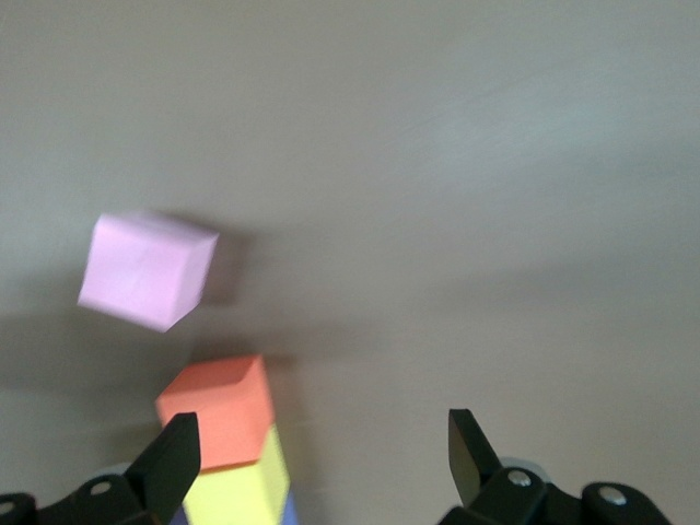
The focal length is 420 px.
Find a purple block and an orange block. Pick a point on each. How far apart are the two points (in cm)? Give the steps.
Purple block: at (149, 259), depth ~ 27.5 cm
Orange block: at (226, 391), depth ~ 29.6 cm
Gap across the image ~ 10.2 cm
Depth gap = 29.6 - 27.5 = 2.1 cm
Total distance = sqrt(gap across the image**2 + depth gap**2) = sqrt(10.2**2 + 2.1**2) = 10.4 cm
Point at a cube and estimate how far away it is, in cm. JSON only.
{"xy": [246, 494], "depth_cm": 30.5}
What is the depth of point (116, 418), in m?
0.36
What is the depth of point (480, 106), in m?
0.32
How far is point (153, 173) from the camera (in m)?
0.33
